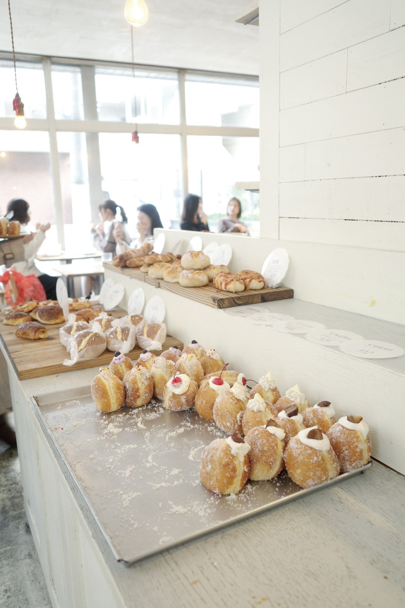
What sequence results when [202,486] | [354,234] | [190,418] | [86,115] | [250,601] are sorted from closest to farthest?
[250,601] → [202,486] → [190,418] → [354,234] → [86,115]

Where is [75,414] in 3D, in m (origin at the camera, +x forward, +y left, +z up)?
(1.25, 0.35, -0.31)

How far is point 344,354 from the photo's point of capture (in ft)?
3.43

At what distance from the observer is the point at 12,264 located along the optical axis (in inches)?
137

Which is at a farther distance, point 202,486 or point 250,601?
point 202,486

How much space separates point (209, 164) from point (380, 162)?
5890 millimetres

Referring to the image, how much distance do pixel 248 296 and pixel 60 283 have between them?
3.44 ft

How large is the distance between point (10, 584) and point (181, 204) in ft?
19.4

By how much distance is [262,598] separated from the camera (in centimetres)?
66

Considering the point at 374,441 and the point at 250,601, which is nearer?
the point at 250,601

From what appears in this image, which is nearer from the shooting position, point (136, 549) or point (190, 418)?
point (136, 549)

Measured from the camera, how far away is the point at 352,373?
1019mm

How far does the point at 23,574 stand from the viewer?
175cm

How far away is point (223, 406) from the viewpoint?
110 centimetres

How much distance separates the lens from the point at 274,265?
1.73 m

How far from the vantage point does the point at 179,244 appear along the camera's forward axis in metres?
2.50

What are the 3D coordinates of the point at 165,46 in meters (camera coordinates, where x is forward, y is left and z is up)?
(5.21, 0.43, 2.99)

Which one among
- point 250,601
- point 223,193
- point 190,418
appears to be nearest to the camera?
point 250,601

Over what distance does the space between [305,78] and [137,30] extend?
3.76 metres

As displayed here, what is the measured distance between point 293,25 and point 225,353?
124 cm

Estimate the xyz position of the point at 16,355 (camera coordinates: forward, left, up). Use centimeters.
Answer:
(178, 74, -20)

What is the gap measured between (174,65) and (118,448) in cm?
621

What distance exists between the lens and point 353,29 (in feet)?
4.70
